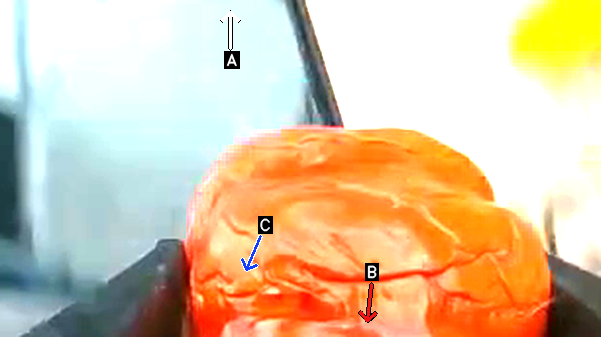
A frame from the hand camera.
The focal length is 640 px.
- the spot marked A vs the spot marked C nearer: The spot marked C
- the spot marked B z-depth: 82 mm
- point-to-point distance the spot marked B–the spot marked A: 1814 mm
